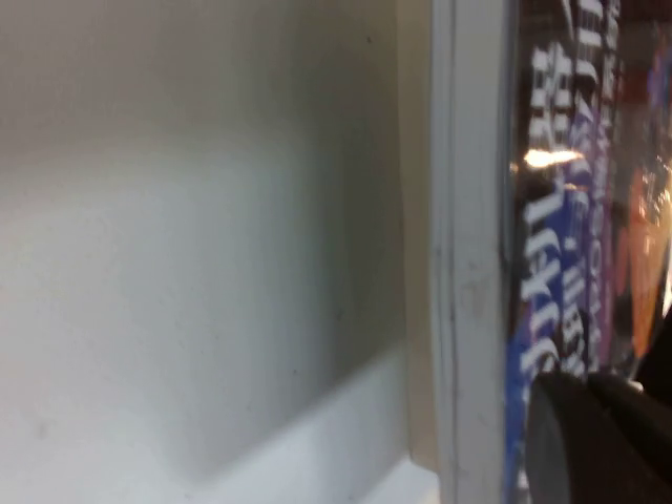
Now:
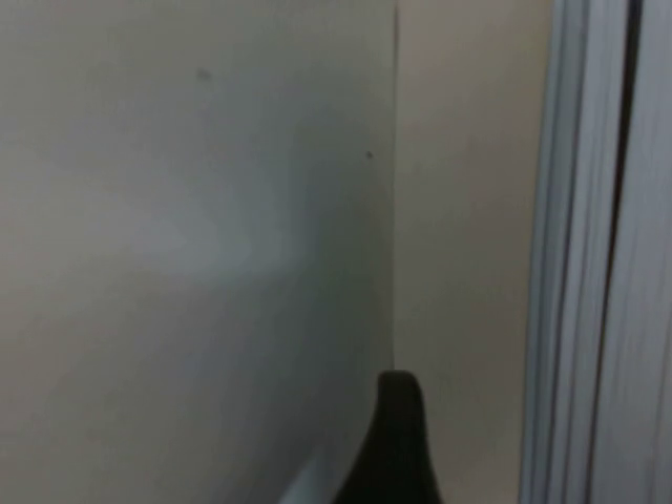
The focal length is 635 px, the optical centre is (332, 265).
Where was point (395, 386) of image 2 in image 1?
on the gripper
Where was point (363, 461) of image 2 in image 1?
on the gripper
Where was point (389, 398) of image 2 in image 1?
on the gripper
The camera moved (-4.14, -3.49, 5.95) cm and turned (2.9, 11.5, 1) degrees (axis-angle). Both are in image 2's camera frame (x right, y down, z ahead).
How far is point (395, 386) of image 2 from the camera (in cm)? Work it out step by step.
In image 1: it moves with the camera, so can't triangulate
Estimated depth ≈ 10.6 cm
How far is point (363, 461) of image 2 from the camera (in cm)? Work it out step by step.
In image 1: it moves with the camera, so can't triangulate
Estimated depth ≈ 8.3 cm
